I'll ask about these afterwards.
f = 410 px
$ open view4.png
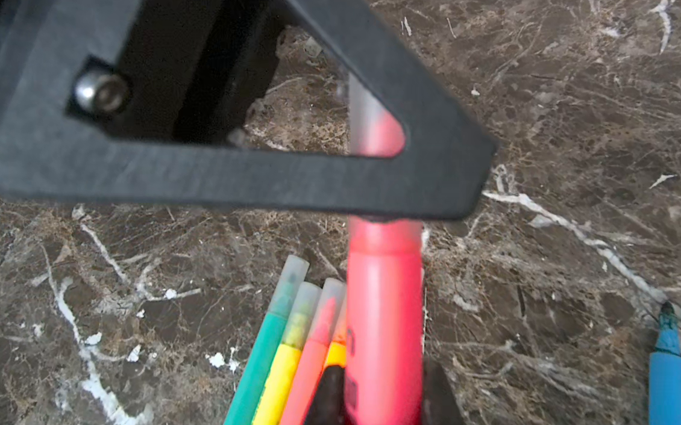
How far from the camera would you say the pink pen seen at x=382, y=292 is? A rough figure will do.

8 centimeters

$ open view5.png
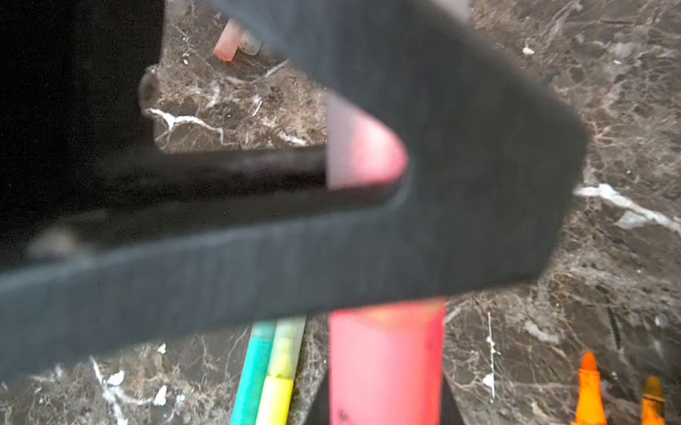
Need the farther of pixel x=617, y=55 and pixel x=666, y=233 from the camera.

Pixel x=617, y=55

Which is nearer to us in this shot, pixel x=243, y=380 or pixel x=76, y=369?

Pixel x=243, y=380

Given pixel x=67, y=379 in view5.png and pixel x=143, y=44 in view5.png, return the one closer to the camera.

Pixel x=143, y=44 in view5.png

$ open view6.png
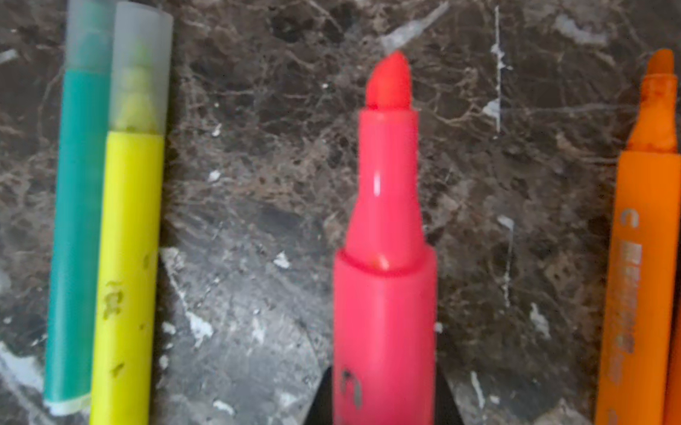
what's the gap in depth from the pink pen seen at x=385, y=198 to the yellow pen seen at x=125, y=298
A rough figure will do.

7 centimeters

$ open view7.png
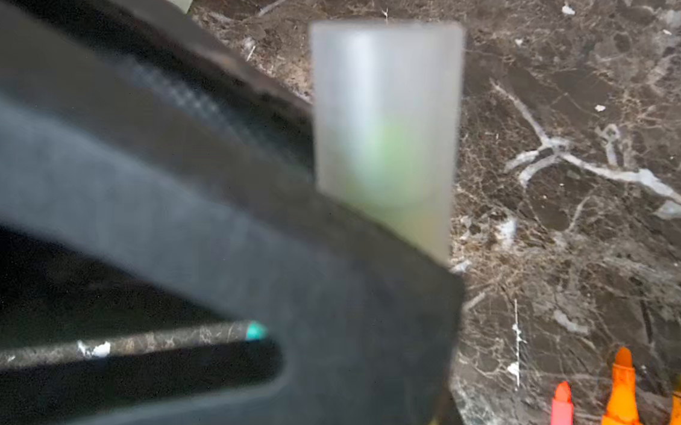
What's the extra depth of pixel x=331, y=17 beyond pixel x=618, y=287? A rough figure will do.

7 centimeters

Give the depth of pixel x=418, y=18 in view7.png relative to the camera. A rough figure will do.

23 centimeters

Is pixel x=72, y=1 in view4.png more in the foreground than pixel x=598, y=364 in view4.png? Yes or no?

Yes

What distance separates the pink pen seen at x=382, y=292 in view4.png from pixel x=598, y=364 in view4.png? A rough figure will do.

19 centimeters

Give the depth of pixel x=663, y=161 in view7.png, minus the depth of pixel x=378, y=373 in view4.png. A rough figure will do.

10 centimeters

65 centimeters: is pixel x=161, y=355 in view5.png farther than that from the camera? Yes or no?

No

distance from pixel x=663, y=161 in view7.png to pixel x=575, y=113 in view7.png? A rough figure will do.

4 centimeters

